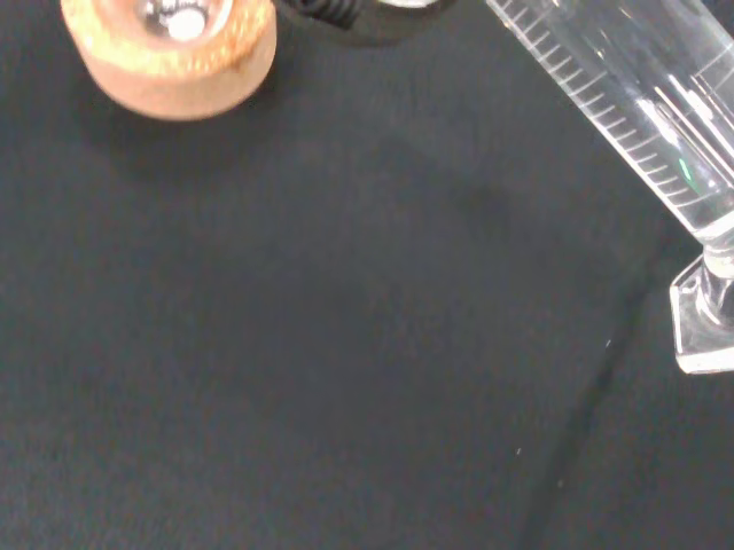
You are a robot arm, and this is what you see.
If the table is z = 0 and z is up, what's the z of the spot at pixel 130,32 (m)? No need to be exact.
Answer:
approx. 0.03 m
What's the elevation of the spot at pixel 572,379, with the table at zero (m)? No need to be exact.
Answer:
approx. 0.00 m
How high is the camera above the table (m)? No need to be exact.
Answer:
approx. 0.26 m
